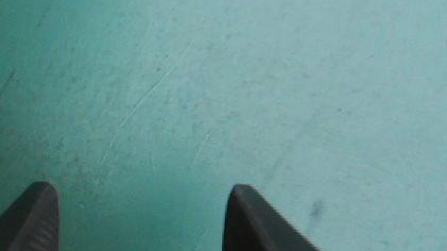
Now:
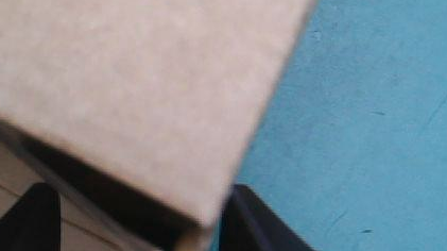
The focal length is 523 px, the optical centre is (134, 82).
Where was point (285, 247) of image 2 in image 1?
on the gripper
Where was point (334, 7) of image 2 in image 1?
[102, 182]
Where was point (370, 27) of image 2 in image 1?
[129, 199]
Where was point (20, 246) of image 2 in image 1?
on the gripper
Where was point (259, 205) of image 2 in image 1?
on the gripper
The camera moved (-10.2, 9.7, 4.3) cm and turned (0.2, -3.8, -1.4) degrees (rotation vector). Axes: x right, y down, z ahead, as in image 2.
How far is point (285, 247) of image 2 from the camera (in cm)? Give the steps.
Match in image 1: it moves with the camera, so can't triangulate
Estimated depth ≈ 9.2 cm
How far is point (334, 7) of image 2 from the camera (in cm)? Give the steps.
Match in image 1: (102, 182)
Lens distortion: small
Without the rotation = (102, 182) rotated by (-0.2, 3.8, 1.4) degrees = (134, 183)
Parallax in x = 134 − 334 = -200 px
Pixels from centre = 134 − 134 = 0 px
Depth = (focal length × move right − pixels from centre × move ahead) / parallax = (523 × (-10.2) − 0 × 4.3) / (-200) = (-5334.6 − 0) / (-200) = -5334.6 / (-200) = 26.7 cm
